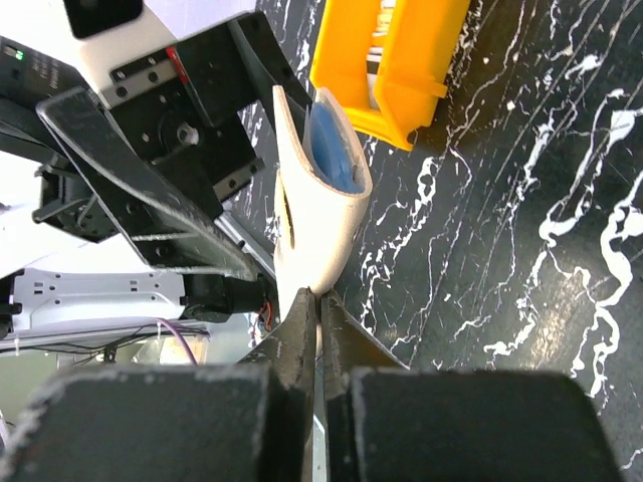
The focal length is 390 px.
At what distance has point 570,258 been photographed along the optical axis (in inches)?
10.41

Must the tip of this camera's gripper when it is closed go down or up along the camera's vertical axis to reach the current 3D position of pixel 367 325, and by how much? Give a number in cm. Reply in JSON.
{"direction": "down", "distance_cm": 7.2}

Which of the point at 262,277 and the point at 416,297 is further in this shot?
the point at 262,277

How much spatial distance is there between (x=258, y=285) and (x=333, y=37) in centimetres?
39.2

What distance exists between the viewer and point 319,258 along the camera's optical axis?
0.418 feet

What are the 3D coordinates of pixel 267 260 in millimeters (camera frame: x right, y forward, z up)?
(-99, 674, -26)

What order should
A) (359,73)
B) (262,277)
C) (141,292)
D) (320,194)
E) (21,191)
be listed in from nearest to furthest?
(320,194), (21,191), (359,73), (141,292), (262,277)

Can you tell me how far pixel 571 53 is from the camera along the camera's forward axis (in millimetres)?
265

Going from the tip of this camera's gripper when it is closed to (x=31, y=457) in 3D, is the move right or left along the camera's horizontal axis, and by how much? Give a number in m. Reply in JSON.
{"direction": "left", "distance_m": 0.021}

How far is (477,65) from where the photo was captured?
0.326 m

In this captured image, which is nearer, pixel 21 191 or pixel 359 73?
pixel 21 191

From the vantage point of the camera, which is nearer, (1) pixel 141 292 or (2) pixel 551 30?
(2) pixel 551 30

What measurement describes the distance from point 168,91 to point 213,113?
27mm

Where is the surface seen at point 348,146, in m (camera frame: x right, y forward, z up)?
(0.007, 0.124, 0.031)

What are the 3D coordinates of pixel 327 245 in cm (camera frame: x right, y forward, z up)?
(0.0, 12.2, 0.0)

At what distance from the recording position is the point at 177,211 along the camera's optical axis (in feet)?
0.611

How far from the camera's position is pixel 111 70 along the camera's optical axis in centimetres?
20.7

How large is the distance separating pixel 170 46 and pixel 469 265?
27.1cm

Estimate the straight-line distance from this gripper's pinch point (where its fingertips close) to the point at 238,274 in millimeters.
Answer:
60

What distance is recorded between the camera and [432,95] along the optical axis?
34.9 centimetres

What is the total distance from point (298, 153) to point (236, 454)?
0.102 meters

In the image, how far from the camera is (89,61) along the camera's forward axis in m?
0.202

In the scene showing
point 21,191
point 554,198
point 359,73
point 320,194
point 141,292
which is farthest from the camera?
point 141,292

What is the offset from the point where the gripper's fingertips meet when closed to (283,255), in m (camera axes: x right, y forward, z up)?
(-0.014, 0.000, 0.015)

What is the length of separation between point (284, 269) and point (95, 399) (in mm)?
119

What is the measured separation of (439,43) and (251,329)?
1.804 feet

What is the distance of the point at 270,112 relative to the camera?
0.256 metres
